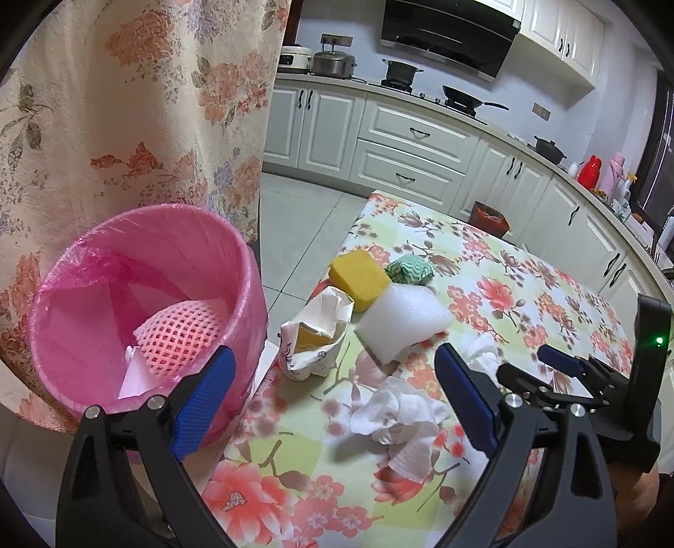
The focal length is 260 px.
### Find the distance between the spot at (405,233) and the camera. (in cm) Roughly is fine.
41cm

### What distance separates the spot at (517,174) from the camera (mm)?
1280mm

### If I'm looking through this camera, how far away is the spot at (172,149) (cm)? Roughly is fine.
24cm

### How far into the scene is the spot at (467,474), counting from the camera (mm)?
163mm

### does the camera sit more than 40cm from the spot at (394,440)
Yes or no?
no

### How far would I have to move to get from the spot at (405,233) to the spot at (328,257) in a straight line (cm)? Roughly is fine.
87cm

